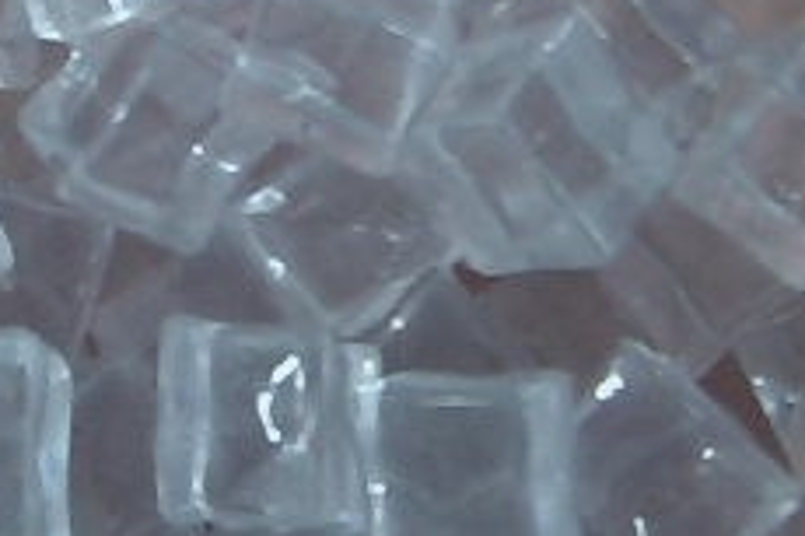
How wide is the ice from the gripper's point of view? Answer in a sentence. In reality, the ice is 2.1 cm wide.
The ice is how far from the camera? Answer in a sentence. The distance between the lens and the ice is 18.1 cm.
